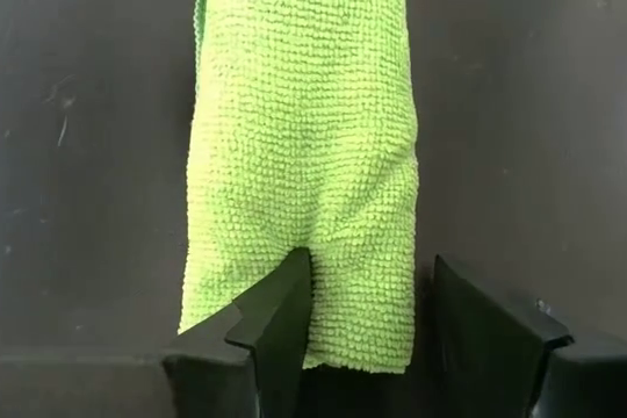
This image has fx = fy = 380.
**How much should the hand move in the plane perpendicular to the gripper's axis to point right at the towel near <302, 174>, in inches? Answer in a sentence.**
The alignment correction needed for the towel in the end effector's frame is 0.8 in to the left and 1.2 in up.

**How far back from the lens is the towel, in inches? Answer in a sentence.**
The distance from the camera to the towel comes out to 3.9 in.

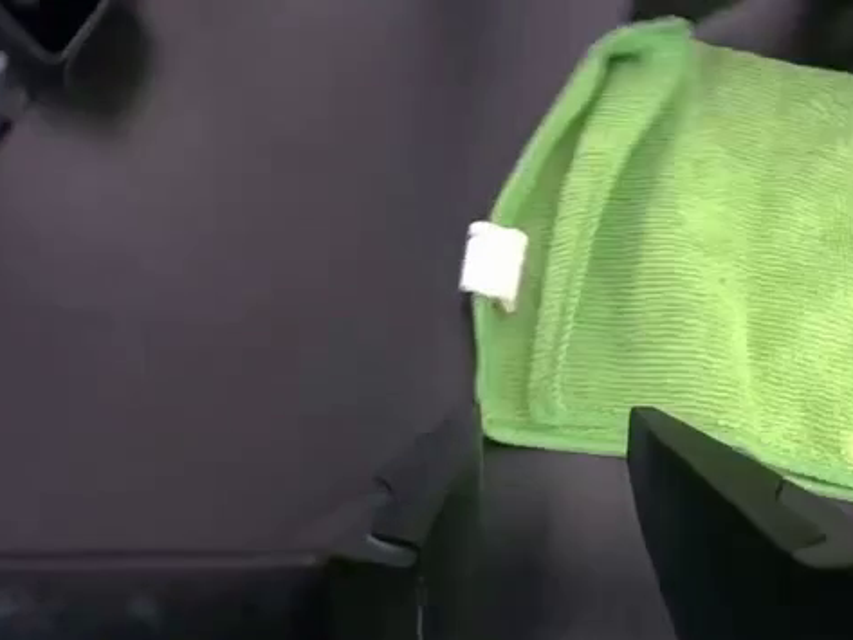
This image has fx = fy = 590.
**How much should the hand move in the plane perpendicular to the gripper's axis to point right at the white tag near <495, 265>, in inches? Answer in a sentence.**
The alignment correction needed for the white tag near <495, 265> in the end effector's frame is 0.5 in to the left and 0.4 in up.

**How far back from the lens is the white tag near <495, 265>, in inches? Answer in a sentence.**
The distance from the camera to the white tag near <495, 265> comes out to 7.1 in.

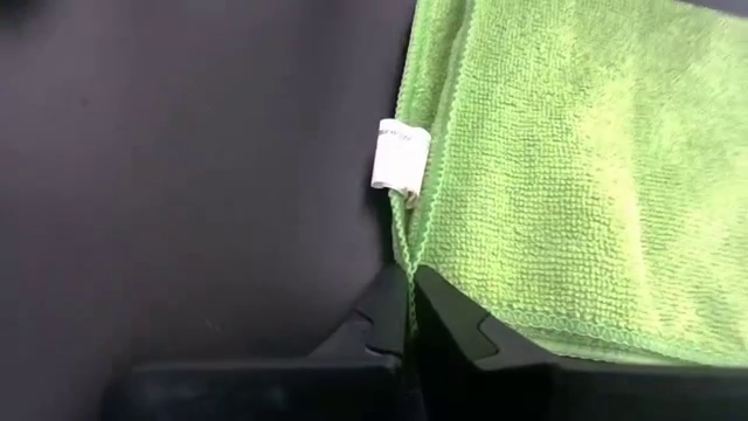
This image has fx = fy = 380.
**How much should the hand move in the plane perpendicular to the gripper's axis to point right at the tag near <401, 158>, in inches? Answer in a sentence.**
The alignment correction needed for the tag near <401, 158> in the end effector's frame is 0.1 in to the left and 1.2 in up.

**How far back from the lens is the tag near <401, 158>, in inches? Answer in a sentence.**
The distance from the camera to the tag near <401, 158> comes out to 4.6 in.

